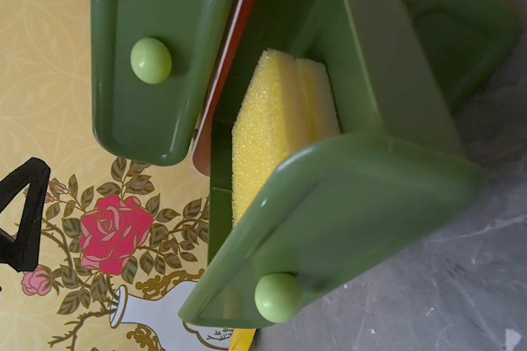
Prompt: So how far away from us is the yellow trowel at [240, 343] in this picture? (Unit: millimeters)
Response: 450 millimeters

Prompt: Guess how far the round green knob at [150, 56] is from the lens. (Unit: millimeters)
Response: 196 millimeters

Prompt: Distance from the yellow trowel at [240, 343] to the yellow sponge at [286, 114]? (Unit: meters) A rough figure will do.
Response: 0.34 meters

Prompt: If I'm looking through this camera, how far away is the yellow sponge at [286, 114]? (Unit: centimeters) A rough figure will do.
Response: 19 centimeters

